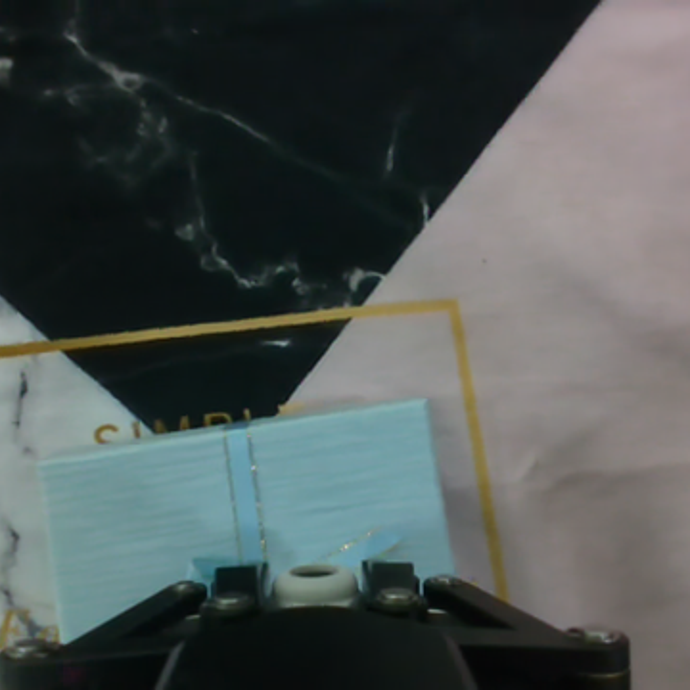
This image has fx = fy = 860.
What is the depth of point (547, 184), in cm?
41.2
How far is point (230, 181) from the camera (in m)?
0.404
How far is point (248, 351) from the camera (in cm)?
40.4
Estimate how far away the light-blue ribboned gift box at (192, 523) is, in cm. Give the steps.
Real span: about 15.4 cm
Edge pixels: (50, 549), (437, 480)
Span in pixels = sqrt((437 - 50)^2 + (549 - 480)^2) = 393 px
Distance = focal length * real span / span in pixels = 860 * 15.4 / 393 = 33.7 cm
